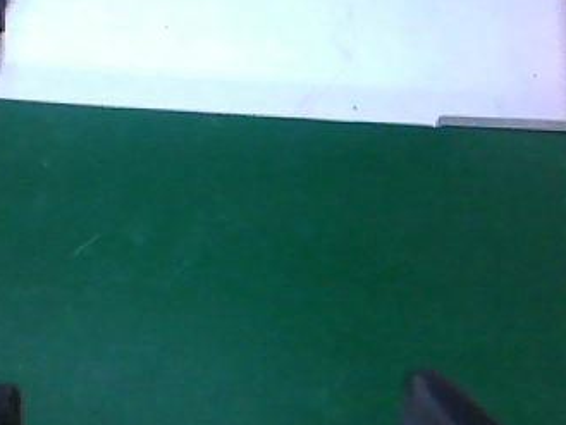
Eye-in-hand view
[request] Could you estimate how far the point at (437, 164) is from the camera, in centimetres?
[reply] 31.8
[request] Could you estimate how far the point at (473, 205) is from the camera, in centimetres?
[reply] 31.0
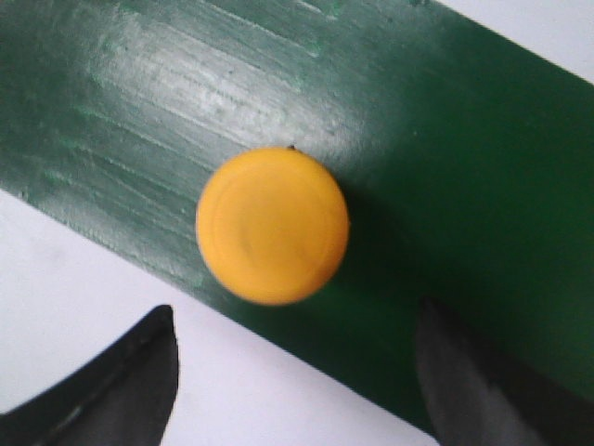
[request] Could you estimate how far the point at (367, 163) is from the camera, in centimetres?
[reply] 18.3
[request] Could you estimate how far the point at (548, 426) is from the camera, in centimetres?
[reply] 6.3
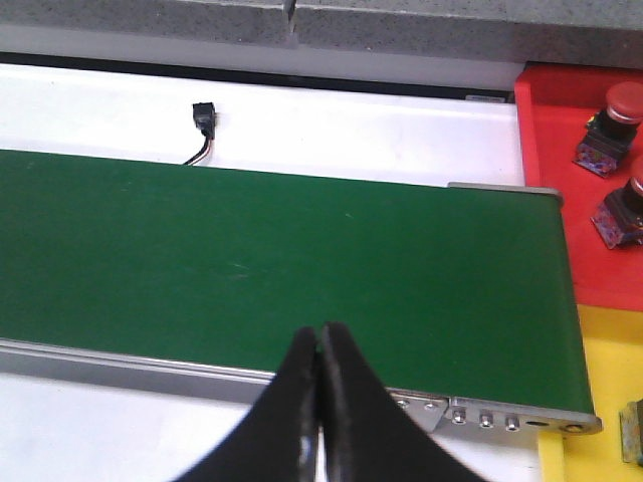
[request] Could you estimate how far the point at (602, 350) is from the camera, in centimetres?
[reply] 34.8
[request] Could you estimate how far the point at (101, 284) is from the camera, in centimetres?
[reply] 31.8
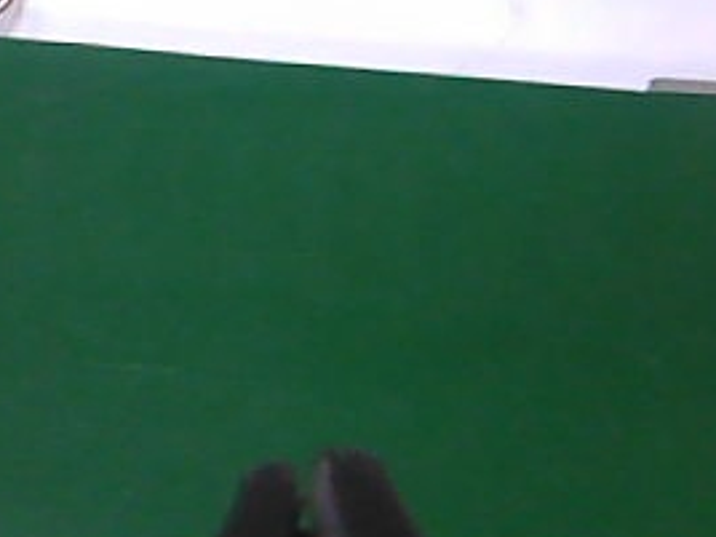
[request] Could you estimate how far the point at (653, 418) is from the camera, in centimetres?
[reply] 30.4
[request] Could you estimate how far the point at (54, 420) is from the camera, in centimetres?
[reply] 30.4
